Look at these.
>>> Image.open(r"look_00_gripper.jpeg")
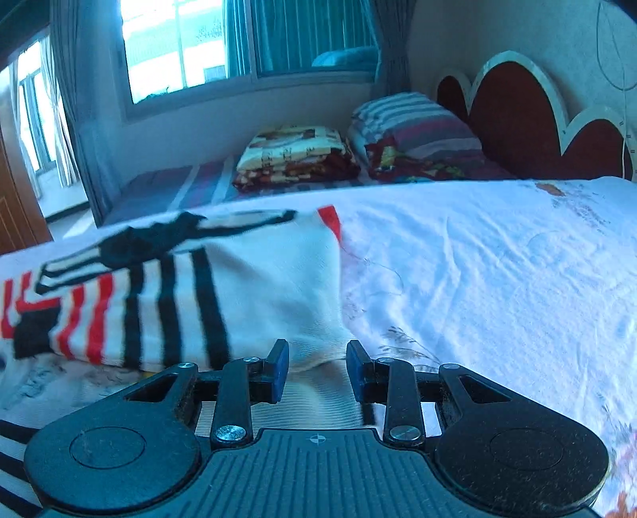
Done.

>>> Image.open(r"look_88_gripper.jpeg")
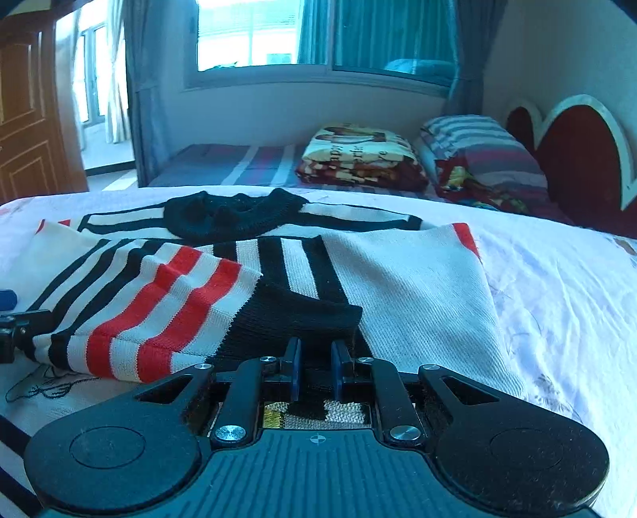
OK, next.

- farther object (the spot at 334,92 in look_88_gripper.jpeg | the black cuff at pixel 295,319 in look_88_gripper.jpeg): the spot at 334,92 in look_88_gripper.jpeg
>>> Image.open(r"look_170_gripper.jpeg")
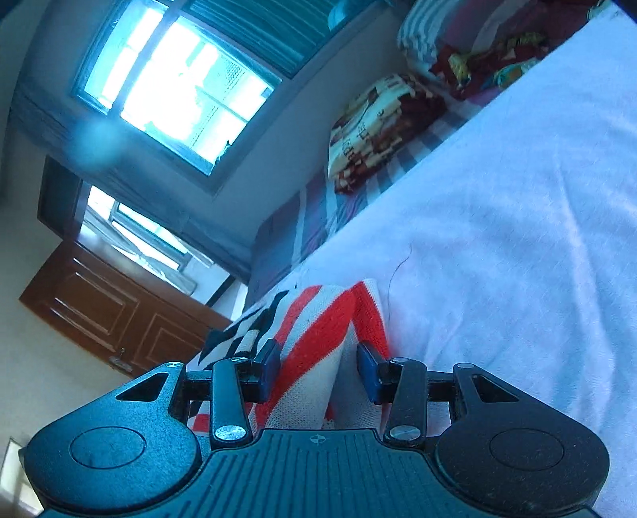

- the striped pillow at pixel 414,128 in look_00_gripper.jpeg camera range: 109.3 cm
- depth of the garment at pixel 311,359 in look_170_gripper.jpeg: 12.5 cm
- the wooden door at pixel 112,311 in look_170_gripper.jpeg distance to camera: 192.7 cm
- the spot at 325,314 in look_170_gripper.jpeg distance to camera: 14.5 cm
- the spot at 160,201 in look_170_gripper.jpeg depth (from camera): 163.4 cm
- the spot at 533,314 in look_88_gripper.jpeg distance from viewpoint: 19.8 cm
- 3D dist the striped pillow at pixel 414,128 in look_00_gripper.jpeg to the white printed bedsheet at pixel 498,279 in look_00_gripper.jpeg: 108.7 cm
